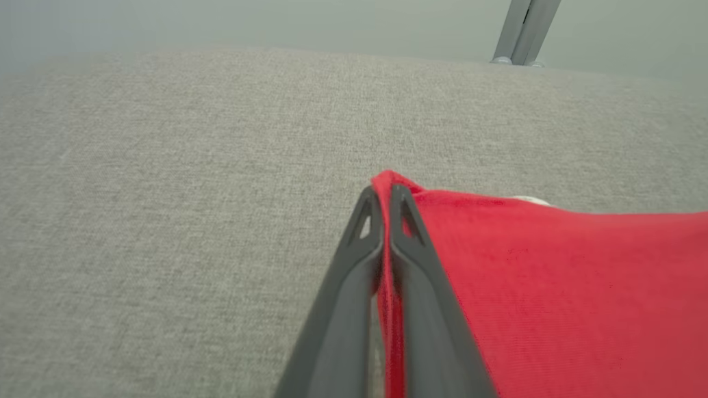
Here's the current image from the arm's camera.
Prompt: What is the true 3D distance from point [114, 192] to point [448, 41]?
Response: 50 centimetres.

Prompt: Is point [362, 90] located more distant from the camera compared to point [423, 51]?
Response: No.

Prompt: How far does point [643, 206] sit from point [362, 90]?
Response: 17 centimetres.

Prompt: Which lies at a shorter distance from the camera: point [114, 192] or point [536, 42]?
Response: Point [114, 192].

